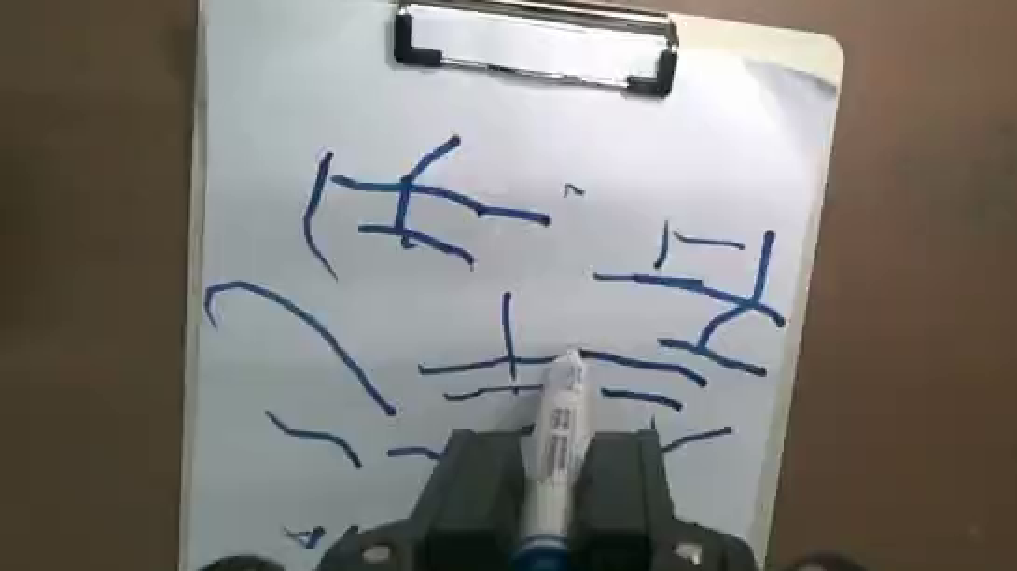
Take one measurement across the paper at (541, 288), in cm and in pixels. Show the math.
Actual size ≈ 21.7 cm
Edge pixels: (198, 276), (804, 298)
Size in pixels = √((804 − 198)² + (298 − 276)²) = 606 px
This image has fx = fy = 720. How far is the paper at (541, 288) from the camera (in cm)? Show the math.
Depth = focal length × actual size ÷ size in pixels = 720 × 21.7 ÷ 606 = 25.8 cm
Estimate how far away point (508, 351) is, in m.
0.263
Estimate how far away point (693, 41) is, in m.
0.254
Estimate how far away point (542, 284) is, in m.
0.261
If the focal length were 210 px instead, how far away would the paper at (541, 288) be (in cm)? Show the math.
Depth = focal length × actual size ÷ size in pixels = 210 × 21.7 ÷ 606 = 7.5 cm
